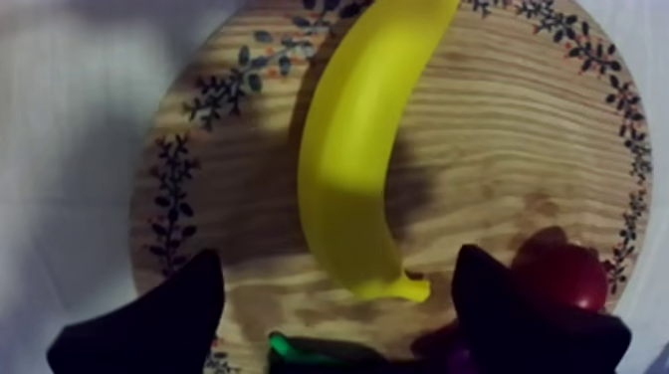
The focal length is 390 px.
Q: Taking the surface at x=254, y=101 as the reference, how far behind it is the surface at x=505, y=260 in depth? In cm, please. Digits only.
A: 5.2
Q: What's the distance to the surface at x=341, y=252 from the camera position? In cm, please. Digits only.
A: 15.5
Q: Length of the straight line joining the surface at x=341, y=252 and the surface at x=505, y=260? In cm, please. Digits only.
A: 11.3
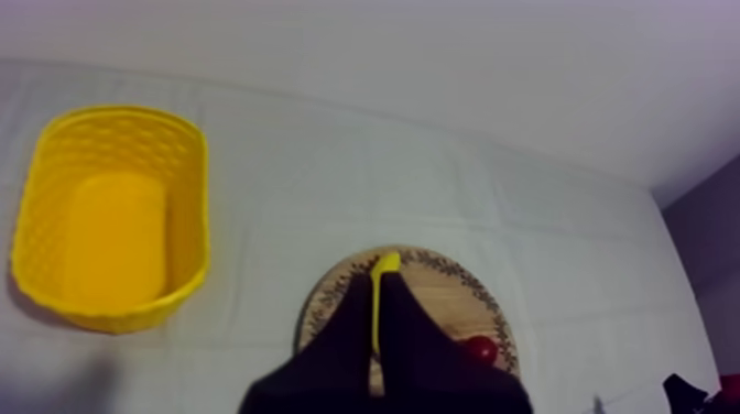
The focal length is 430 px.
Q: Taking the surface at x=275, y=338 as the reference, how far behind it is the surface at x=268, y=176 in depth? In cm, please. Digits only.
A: 12.1
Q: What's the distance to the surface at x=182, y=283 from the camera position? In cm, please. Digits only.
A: 41.6
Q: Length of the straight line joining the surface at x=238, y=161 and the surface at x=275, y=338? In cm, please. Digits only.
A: 25.9
